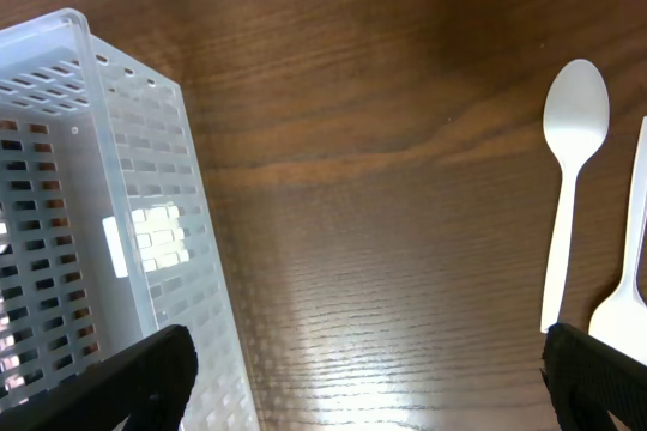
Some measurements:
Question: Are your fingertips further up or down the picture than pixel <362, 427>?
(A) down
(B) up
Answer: (B)

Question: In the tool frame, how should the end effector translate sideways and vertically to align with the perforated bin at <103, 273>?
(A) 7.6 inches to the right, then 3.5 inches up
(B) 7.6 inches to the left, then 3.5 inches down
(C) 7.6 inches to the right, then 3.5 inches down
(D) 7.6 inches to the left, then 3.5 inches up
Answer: (B)

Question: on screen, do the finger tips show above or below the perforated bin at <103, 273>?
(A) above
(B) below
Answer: (B)

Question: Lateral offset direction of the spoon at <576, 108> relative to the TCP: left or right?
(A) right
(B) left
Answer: (A)

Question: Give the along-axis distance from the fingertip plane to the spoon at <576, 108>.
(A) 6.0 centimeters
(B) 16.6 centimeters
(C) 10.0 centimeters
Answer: (B)

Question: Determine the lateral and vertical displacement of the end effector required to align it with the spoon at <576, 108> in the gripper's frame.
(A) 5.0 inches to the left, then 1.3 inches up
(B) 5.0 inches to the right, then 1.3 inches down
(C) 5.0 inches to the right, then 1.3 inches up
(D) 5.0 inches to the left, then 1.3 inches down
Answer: (C)

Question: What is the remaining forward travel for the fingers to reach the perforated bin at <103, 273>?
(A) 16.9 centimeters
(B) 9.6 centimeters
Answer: (A)

